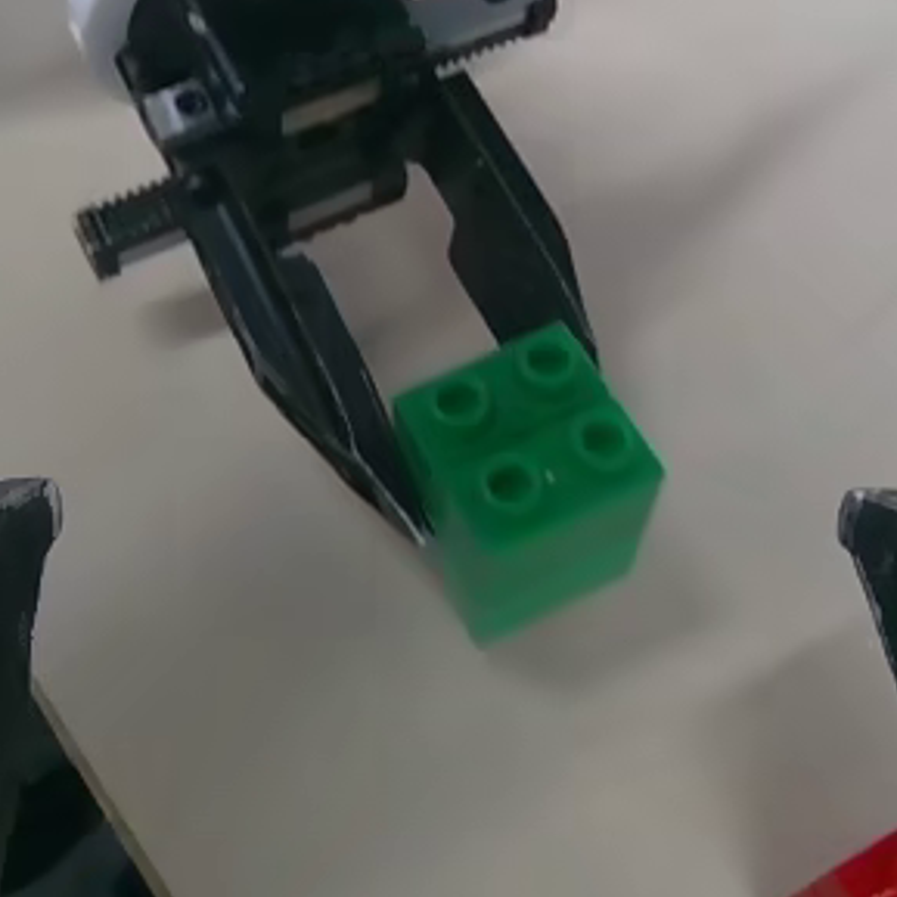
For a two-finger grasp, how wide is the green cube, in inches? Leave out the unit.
1.3
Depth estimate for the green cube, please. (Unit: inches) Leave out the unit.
7.2
